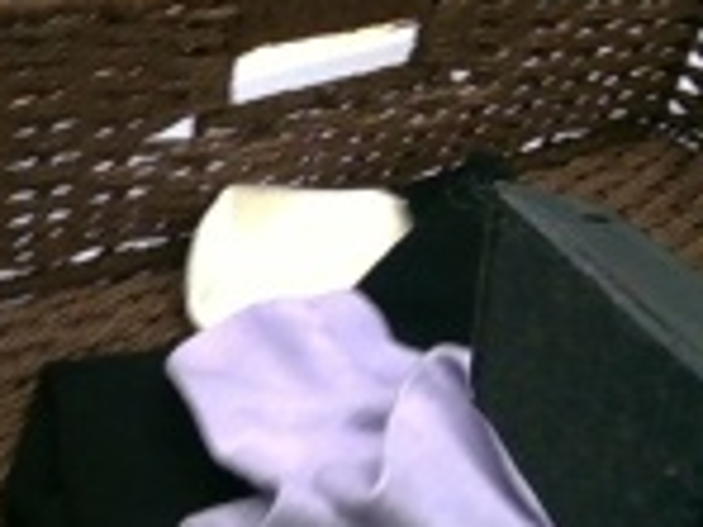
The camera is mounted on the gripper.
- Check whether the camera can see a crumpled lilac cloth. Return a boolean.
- True
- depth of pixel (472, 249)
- 353 mm.
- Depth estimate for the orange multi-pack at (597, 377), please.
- No orange multi-pack visible.
